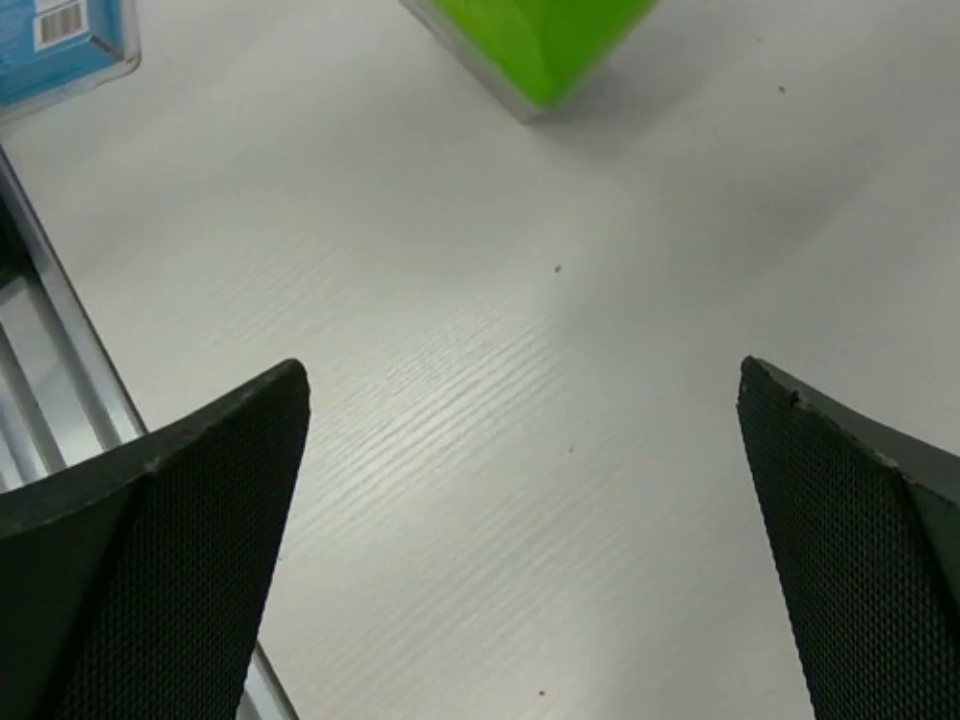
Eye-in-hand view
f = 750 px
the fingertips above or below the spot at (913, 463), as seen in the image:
above
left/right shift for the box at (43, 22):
left by 27.5 centimetres
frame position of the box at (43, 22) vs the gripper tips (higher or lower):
higher
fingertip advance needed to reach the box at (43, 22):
30.8 centimetres
